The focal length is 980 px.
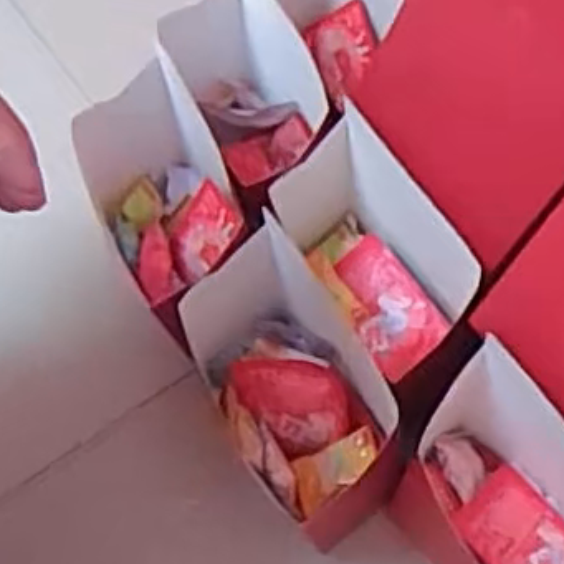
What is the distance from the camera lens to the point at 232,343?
28.73 inches

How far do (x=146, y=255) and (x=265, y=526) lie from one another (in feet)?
0.705

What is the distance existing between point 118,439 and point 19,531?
93 mm

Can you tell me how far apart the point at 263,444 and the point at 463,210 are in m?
0.211

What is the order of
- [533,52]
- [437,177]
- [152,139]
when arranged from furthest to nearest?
1. [152,139]
2. [437,177]
3. [533,52]

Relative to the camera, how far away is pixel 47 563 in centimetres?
69.5

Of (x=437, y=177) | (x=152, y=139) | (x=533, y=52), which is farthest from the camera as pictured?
(x=152, y=139)

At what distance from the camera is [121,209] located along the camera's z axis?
0.756 m

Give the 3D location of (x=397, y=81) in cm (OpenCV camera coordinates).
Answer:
(7.9, -13.6, 65.8)

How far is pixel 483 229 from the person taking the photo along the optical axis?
24.85 inches

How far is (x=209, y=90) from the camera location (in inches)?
30.90

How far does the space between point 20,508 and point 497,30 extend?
1.524ft

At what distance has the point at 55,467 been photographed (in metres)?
0.721

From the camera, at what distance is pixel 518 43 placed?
1.914ft

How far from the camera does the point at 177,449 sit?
0.723 meters

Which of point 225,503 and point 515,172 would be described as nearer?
point 515,172

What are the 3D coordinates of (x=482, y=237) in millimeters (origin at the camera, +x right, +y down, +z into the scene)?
(130, -29, 631)

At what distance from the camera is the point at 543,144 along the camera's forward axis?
591mm

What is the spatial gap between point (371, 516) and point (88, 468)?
0.680 ft

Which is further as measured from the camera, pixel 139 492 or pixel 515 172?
pixel 139 492

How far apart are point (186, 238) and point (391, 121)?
17.4 cm

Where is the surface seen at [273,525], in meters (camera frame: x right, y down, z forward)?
(-0.006, 0.172, 0.702)
